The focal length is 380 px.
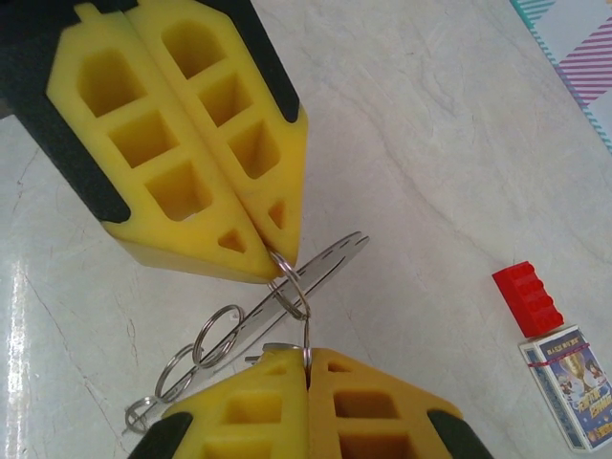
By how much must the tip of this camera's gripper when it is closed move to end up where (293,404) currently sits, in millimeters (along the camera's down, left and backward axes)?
(-4, 3, 27)

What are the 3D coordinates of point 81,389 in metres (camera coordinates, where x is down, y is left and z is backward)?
(0.100, 0.138, -0.234)

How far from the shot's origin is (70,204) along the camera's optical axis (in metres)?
0.28

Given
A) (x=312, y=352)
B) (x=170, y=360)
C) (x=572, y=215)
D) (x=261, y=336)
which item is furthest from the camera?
(x=572, y=215)

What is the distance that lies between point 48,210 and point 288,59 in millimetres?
282

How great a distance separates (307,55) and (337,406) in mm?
424

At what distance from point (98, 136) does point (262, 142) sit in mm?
34

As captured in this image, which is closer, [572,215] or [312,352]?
[312,352]

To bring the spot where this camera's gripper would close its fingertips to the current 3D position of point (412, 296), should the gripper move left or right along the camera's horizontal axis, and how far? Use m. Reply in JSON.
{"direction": "right", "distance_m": 0.096}

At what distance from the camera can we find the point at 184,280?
28.0 cm

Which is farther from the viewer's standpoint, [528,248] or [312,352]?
[528,248]

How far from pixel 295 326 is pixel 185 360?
83 mm

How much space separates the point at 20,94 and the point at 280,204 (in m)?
0.05

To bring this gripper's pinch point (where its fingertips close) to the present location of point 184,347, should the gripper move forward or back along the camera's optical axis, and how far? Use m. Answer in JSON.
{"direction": "forward", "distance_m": 0.168}

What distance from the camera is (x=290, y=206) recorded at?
8.6 cm

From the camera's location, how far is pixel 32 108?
63mm

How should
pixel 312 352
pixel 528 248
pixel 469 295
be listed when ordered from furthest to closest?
pixel 528 248, pixel 469 295, pixel 312 352

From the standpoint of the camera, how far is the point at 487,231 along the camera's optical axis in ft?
1.26

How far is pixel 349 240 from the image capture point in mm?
331

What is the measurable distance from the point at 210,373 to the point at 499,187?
35.8cm

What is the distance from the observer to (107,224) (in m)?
0.07

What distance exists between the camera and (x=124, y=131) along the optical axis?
71 millimetres

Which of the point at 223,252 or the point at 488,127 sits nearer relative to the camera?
the point at 223,252

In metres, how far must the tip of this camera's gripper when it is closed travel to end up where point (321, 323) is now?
0.21

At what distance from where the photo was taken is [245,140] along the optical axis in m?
0.08

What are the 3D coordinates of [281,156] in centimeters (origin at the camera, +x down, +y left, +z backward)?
(-1.7, 0.4, -8.4)

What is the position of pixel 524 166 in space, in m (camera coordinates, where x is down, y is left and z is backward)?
(-0.077, -0.267, -0.446)
